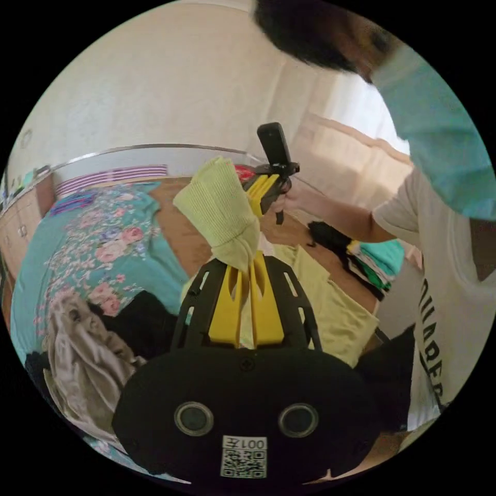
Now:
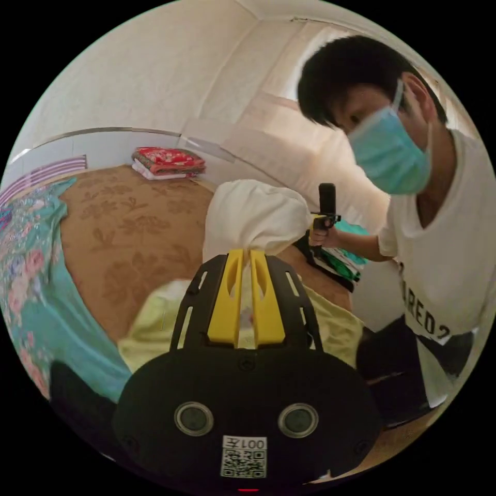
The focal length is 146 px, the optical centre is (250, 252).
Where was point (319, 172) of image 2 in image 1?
[361, 189]
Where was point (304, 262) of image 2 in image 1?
[340, 268]
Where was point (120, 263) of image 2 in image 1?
[206, 243]
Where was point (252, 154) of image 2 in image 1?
[305, 172]
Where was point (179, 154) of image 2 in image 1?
[245, 170]
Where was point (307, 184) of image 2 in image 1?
[351, 200]
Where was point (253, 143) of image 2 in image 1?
[306, 162]
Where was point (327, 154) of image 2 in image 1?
[368, 173]
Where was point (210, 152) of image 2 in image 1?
hidden
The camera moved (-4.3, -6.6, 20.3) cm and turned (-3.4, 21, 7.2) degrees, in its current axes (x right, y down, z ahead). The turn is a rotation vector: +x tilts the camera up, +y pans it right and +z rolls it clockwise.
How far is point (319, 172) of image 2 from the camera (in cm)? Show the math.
Same point in image 1: (361, 189)
Lens distortion: too large to triangulate
Estimated depth ≈ 76.1 cm
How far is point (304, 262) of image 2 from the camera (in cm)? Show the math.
Same point in image 1: (340, 268)
Lens distortion: too large to triangulate
Estimated depth ≈ 70.6 cm
